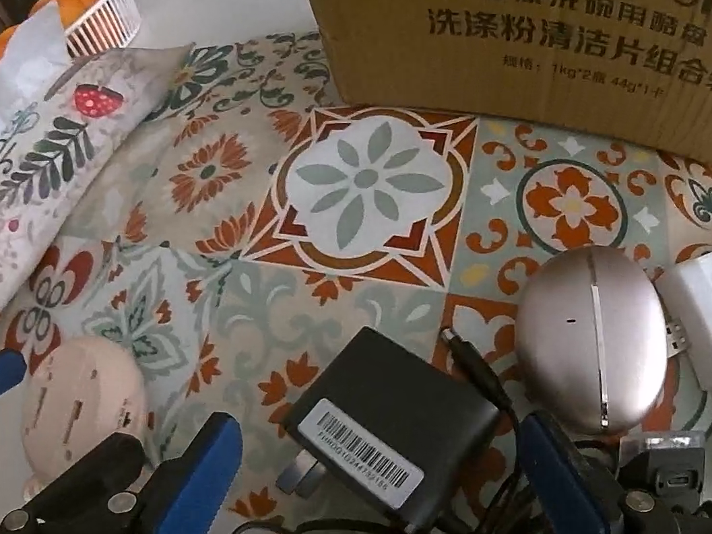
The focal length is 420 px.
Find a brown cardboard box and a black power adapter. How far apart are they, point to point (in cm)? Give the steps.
Brown cardboard box: pixel (549, 4), depth: about 11.8 cm
Black power adapter: pixel (385, 420), depth: about 10.8 cm
Difference in the image plane: about 16.0 cm
Depth difference = 11.8 - 10.8 = 1.0 cm
Straight-line distance = sqrt(difference in the image plane^2 + depth difference^2) = sqrt(16.0^2 + 1.0^2) = 16.0 cm
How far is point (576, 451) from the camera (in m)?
0.087
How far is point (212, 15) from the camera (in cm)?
31.7
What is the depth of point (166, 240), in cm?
19.0
